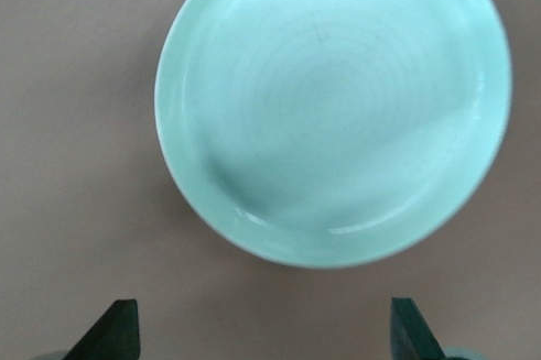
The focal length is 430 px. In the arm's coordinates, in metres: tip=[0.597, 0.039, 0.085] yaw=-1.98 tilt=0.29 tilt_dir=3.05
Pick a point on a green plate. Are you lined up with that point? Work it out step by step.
Green plate: pixel (333, 84)
Spot straight below the gripper: (258, 200)
Error right in the picture ≈ 0.045 m
Error up in the picture ≈ 0.065 m
Picture right, in the arm's axes = (cos(yaw), sin(yaw)) = (cos(-1.98), sin(-1.98)) = (-0.398, -0.917)
Picture up, in the arm's axes = (-sin(yaw), cos(yaw)) = (0.917, -0.398)
Move = error right × picture right + error up × picture up = 0.045 × (-0.398, -0.917) + 0.065 × (0.917, -0.398) = (0.042, -0.067) m
Target = tip + move = (0.597, 0.039) + (0.042, -0.067) = (0.639, -0.028) m
Length of the move = √(0.042² + (-0.067)²) = 0.079 m
Lined up (within 0.02 m)? 0.079 ≥ 0.02, so no
